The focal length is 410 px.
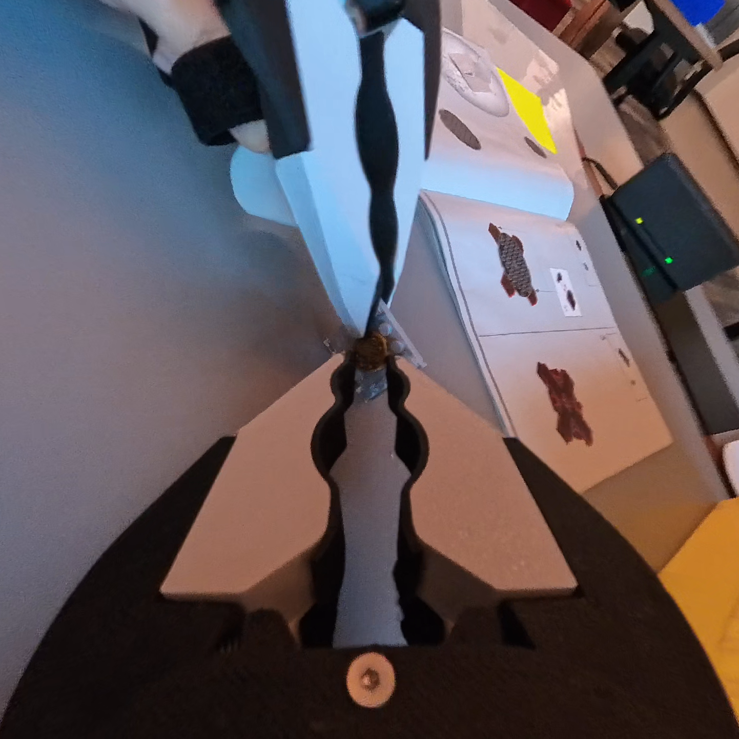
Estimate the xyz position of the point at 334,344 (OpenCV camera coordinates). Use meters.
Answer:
(-0.014, -0.010, 0.172)

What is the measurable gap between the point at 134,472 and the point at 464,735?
0.367 feet

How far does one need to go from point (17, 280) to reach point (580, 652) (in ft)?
0.543

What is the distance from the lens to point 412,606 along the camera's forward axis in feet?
0.479

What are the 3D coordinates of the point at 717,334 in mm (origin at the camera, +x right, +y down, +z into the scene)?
(387, -38, 451)

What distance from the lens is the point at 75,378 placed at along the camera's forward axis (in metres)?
0.124

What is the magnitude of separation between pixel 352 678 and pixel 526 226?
309 millimetres

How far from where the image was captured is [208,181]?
0.585ft

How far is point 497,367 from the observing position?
22.8 centimetres

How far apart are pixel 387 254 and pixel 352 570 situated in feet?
0.372

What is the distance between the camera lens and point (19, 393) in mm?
116

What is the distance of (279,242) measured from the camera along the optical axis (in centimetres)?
18.5

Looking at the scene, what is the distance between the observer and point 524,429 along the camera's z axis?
0.718 feet

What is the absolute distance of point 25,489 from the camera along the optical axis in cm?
10.8

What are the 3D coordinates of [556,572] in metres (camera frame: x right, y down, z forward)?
(0.030, 0.033, 0.064)

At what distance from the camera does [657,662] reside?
5.2cm

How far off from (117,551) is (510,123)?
0.413m
